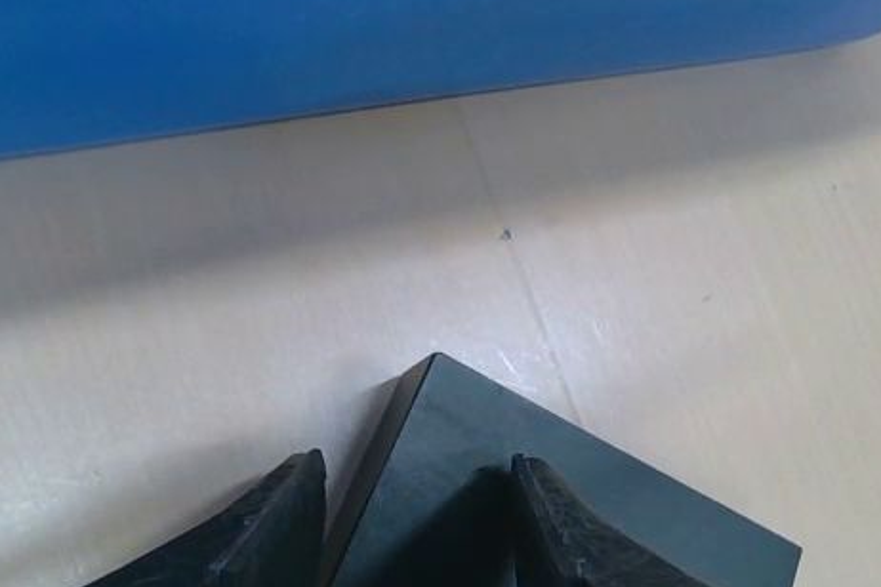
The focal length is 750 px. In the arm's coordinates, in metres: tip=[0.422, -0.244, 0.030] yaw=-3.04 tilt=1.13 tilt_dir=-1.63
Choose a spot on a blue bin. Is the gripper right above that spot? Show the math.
Blue bin: at (4, 37)
Where the gripper would land: (418, 471)
Gap right in the picture ≈ -0.071 m
Gap up in the picture ≈ 0.053 m
Picture right, in the arm's axes = (cos(yaw), sin(yaw)) = (cos(-3.04), sin(-3.04)) = (-0.995, -0.101)
Picture up, in the arm's axes = (-sin(yaw), cos(yaw)) = (0.101, -0.995)
Move = gap right × picture right + gap up × picture up = -0.071 × (-0.995, -0.101) + 0.053 × (0.101, -0.995) = (0.076, -0.046) m
Target = tip + move = (0.422, -0.244) + (0.076, -0.046) = (0.498, -0.290) m
Length of the move = √(0.076² + (-0.046)²) = 0.089 m
Lined up (within 0.02 m)? 0.089 ≥ 0.02, so no
